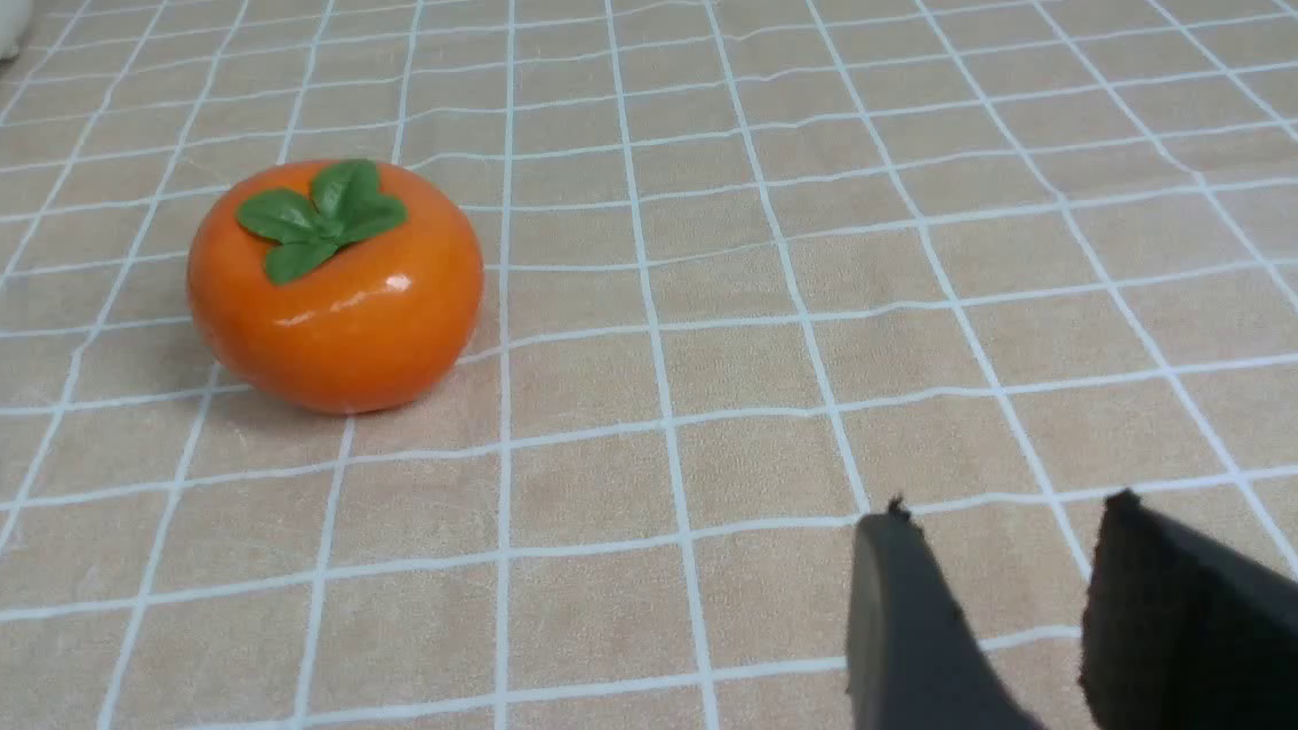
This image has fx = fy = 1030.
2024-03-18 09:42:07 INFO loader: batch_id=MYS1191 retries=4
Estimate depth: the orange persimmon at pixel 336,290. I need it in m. 0.280
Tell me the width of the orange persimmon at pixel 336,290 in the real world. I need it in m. 0.082
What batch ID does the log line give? MYS1191
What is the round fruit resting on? a checked tablecloth
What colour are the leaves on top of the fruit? green
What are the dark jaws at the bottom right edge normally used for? gripping and picking up objects
